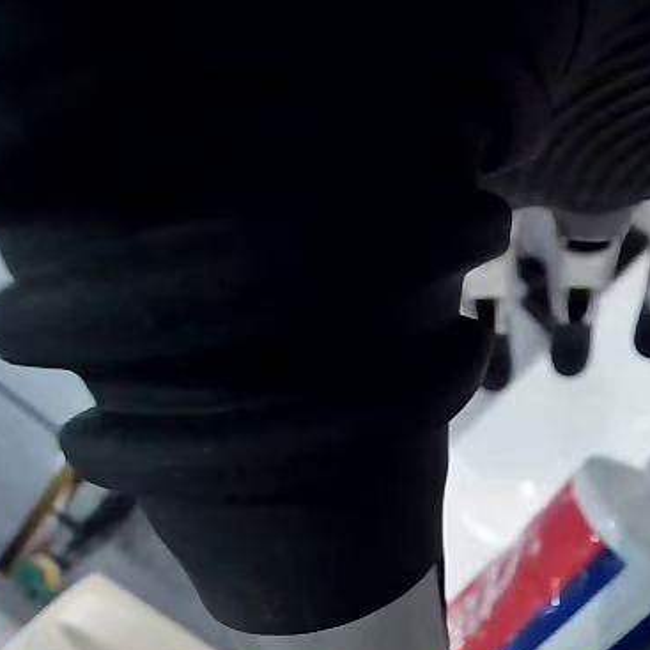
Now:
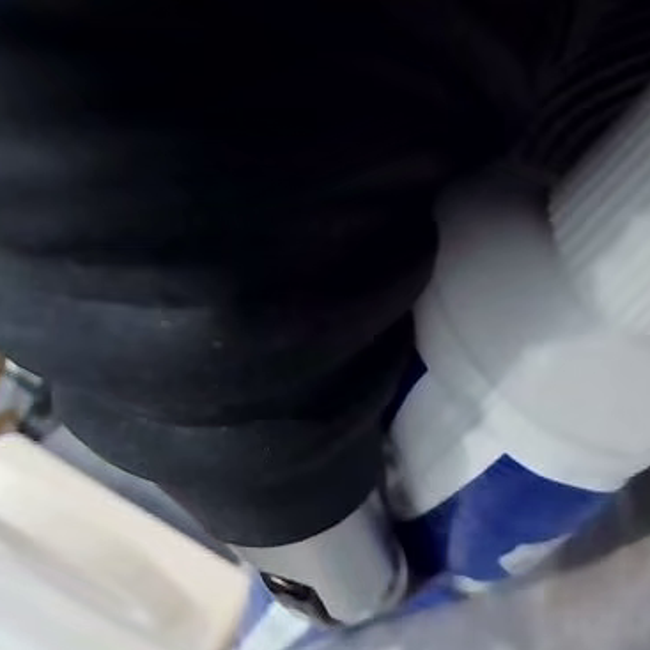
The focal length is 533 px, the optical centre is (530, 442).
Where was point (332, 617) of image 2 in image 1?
on the gripper
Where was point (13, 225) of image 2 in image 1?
on the gripper
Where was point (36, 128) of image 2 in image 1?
on the gripper
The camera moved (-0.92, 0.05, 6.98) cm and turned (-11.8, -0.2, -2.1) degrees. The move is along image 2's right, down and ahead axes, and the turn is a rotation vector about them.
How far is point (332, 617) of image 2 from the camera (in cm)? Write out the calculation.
In image 1: it moves with the camera, so can't triangulate
Depth by eye ~ 9.1 cm
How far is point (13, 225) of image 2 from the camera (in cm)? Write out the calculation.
In image 1: it moves with the camera, so can't triangulate
Depth by eye ~ 3.5 cm
